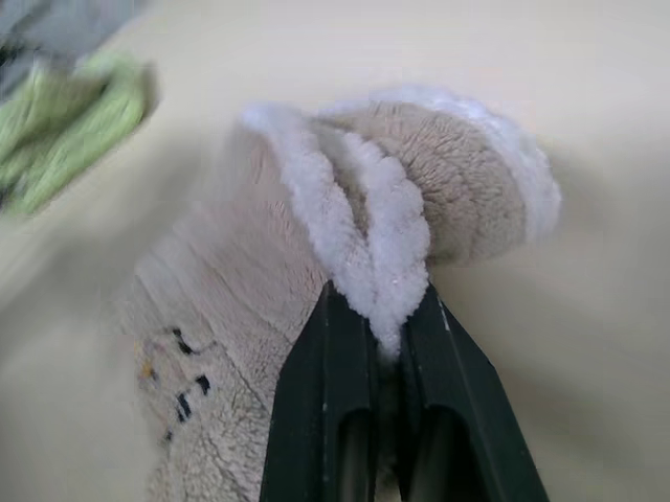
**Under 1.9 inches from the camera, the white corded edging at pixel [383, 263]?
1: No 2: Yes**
1

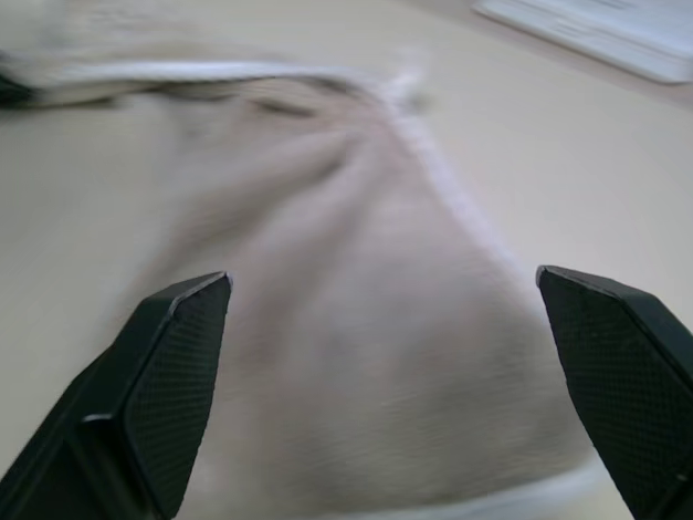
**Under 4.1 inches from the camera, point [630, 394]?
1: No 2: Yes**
2

